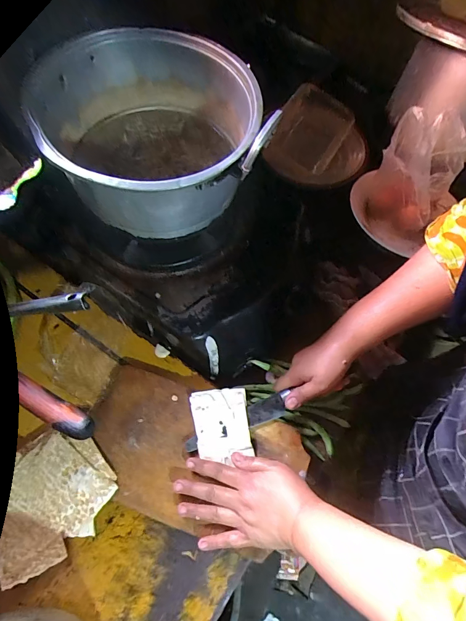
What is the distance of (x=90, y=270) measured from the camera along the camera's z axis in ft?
1.531

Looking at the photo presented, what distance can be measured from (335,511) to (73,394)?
350 millimetres

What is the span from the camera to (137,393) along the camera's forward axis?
45.6cm

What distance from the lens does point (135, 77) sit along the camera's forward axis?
44.1 centimetres

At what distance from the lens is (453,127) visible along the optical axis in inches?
17.78

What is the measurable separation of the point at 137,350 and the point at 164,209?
22.8 cm

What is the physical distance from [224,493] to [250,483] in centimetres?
3.4

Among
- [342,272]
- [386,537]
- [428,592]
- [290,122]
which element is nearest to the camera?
[428,592]

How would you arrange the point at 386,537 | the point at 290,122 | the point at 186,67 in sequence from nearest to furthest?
the point at 386,537 → the point at 186,67 → the point at 290,122

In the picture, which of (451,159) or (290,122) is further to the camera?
(290,122)

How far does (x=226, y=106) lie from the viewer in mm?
417

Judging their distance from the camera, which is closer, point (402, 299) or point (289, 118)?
point (402, 299)

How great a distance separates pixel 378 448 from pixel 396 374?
0.444ft

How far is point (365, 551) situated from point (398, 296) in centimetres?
25.2

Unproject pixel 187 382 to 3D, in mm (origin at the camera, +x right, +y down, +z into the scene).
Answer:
(-63, 99, 474)

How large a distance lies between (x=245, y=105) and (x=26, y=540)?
0.545m

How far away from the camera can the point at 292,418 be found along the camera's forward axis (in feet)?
1.606

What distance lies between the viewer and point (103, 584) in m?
0.394

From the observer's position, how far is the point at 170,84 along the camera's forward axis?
44.9cm

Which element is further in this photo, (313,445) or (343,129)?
(343,129)

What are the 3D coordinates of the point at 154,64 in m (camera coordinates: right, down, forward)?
(-0.097, -0.305, 0.429)

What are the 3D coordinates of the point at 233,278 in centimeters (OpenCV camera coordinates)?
(0.1, -4.5, 47.8)

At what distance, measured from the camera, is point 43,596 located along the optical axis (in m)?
0.388
